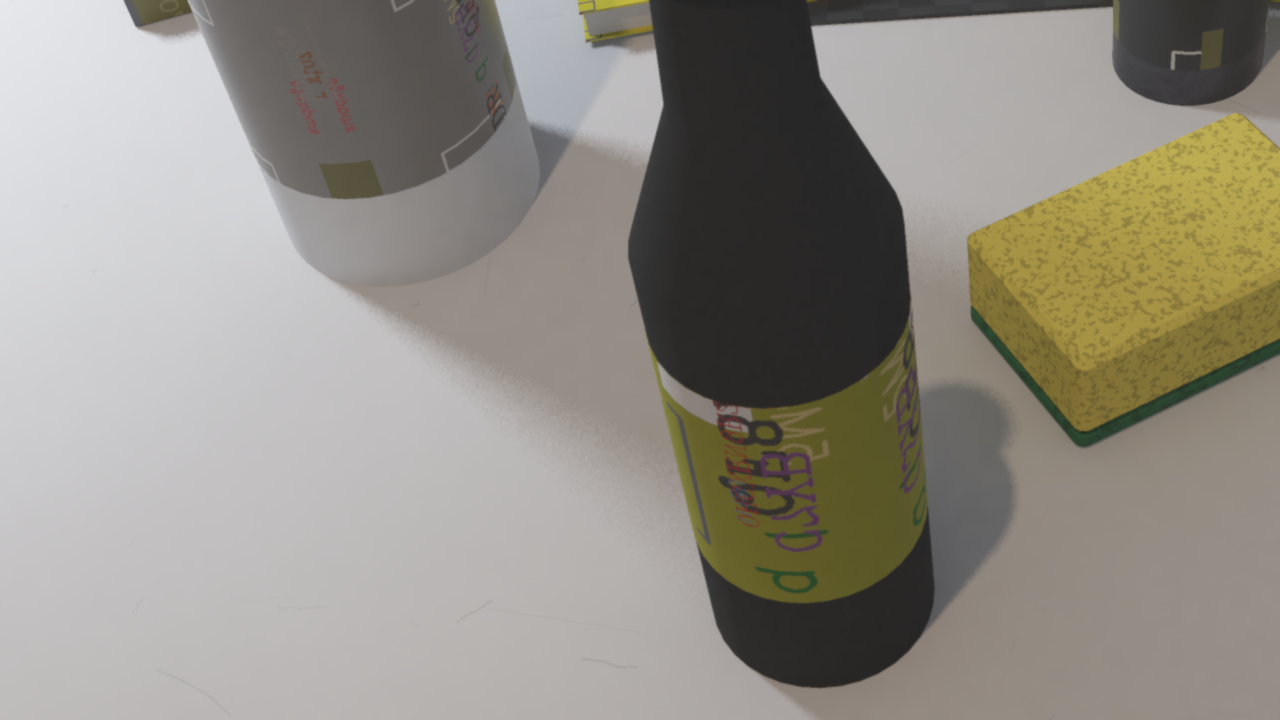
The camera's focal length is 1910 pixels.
Operator: What distance is there between the surface at x=915, y=641 and the sponge located at x=1138, y=280?
Robot: approx. 11.7 centimeters
Operator: How far from the camera would you say the sponge located at x=1138, y=280 is?
Robot: approx. 52.0 centimeters
Operator: Find the depth of the surface at x=77, y=610.
Robot: approx. 55.1 centimeters
Operator: depth of the surface at x=1087, y=363
Robot: approx. 50.6 centimeters
Operator: Please report the distance between the lens and the surface at x=242, y=69.
Robot: approx. 55.9 centimeters
Operator: How much is the distance from the surface at x=242, y=69 to the surface at x=883, y=502?
Robot: approx. 23.8 centimeters
Operator: Checking: how far is the surface at x=1087, y=363 from the surface at x=1074, y=221?
Robot: approx. 5.2 centimeters
Operator: Tell me how far into the scene the surface at x=495, y=224 sits, measured from the camera.
Robot: approx. 61.6 centimeters
